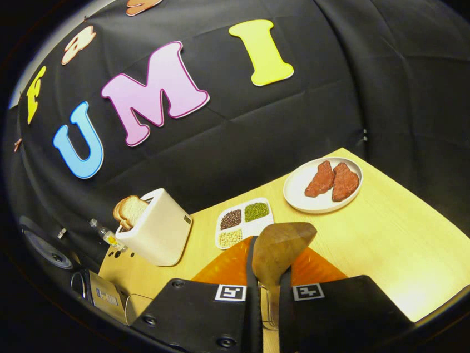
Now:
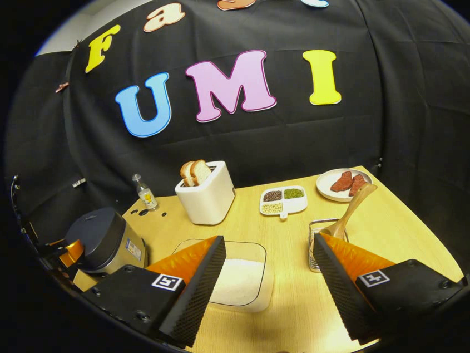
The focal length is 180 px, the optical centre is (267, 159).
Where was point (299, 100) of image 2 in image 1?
[238, 86]
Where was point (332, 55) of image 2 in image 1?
[268, 23]
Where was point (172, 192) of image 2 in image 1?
hidden
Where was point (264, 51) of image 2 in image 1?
[179, 41]
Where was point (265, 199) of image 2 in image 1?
[222, 226]
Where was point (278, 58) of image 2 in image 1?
[200, 44]
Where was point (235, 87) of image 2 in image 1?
[155, 93]
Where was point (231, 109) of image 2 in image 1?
[159, 121]
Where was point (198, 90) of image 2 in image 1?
[118, 110]
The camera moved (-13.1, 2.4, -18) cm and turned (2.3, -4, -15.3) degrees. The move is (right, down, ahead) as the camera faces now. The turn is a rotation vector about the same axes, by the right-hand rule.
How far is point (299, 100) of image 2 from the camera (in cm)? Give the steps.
In image 1: (238, 86)
Lens distortion: too large to triangulate
Depth by eye ~ 76.8 cm
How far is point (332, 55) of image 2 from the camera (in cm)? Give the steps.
In image 1: (268, 23)
Lens distortion: too large to triangulate
Depth by eye ~ 72.7 cm
